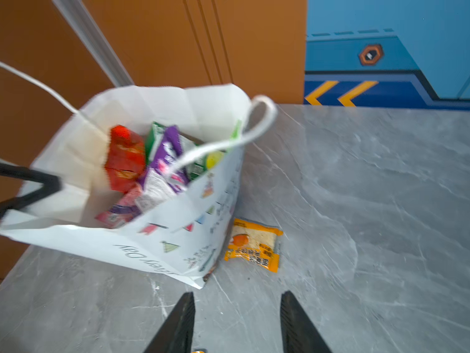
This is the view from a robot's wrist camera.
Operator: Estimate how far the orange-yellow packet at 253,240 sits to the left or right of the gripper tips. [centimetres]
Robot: 3.5 centimetres right.
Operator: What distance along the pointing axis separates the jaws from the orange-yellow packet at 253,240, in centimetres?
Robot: ~24.3 centimetres.
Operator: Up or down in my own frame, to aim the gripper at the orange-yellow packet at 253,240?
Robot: Down.
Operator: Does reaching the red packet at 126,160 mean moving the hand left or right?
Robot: Left.
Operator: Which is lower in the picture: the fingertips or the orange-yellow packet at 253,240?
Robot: The fingertips.
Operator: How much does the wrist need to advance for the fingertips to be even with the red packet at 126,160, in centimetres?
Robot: ~18.1 centimetres.
